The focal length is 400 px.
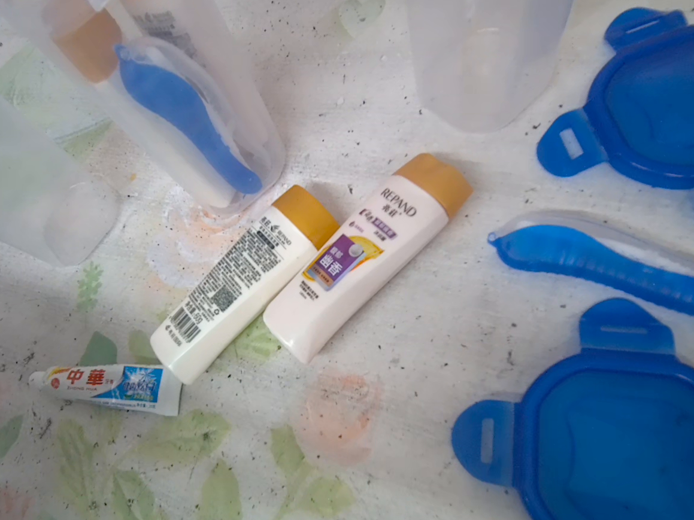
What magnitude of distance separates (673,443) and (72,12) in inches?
11.02

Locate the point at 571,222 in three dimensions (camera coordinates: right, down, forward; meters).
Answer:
(0.101, -0.014, 0.195)

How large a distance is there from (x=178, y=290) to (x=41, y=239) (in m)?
0.097

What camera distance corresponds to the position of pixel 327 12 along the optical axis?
0.315 metres

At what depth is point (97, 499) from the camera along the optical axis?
209 millimetres

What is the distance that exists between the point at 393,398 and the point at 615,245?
0.118 m

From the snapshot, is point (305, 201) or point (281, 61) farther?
point (281, 61)

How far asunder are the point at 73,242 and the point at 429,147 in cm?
24.3

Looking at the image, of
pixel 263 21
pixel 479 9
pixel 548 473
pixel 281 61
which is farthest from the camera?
pixel 263 21

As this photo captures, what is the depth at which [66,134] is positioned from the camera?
0.342 m

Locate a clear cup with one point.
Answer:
(152, 63)

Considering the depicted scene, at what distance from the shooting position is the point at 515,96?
0.231 meters

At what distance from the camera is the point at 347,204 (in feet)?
0.811

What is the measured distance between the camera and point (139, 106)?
19.1 cm

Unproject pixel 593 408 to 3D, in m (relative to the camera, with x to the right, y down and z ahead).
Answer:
(0.102, 0.059, 0.170)

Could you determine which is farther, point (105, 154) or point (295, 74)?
point (105, 154)

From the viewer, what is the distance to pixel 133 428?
8.74 inches

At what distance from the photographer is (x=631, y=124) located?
0.713ft
